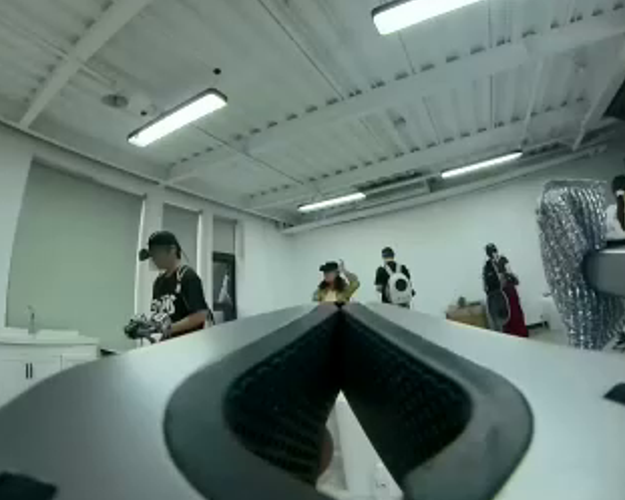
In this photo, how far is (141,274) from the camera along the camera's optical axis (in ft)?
12.207

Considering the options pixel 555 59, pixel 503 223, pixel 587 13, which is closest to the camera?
pixel 587 13

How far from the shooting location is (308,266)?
5943 mm

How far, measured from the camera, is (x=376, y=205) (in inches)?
198.08

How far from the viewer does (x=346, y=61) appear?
2039 millimetres

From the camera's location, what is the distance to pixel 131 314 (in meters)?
3.615

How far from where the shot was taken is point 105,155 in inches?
119.92

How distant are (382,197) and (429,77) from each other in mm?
2861

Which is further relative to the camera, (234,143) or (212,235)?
(212,235)

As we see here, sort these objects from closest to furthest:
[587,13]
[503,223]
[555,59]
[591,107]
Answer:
[587,13]
[555,59]
[591,107]
[503,223]

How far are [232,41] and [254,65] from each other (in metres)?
0.295

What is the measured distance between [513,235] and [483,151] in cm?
151.4

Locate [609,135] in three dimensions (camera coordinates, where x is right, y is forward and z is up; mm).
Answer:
(4590, 3190, 1413)

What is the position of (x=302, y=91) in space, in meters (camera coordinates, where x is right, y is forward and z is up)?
(-0.111, 2.418, 1.381)

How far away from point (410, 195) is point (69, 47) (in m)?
4.726

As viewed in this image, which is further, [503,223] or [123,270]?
[503,223]

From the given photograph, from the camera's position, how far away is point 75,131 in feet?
8.829

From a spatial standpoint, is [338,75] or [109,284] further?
[109,284]

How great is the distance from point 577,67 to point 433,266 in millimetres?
3608

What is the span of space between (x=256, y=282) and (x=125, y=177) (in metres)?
2.919

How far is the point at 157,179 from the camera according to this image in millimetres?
3696

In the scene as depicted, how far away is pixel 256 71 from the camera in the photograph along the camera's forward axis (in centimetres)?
211.1

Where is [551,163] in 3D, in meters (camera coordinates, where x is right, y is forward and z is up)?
(3.779, 3.830, 1.135)
